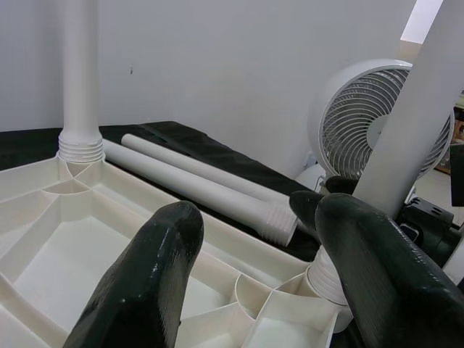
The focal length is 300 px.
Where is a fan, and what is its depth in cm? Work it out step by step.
Location: (349, 116)
Endpoints: (324, 167), (374, 60)
Size in the image = √((374 - 324)² + (167 - 60)²) = 118 px
Actual size ≈ 22.2 cm
Distance = focal length × actual size / size in the image = 300 × 22.2 / 118 = 56.4 cm
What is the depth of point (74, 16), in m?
0.30
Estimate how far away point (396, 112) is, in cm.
21.2
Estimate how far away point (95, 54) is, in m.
0.32
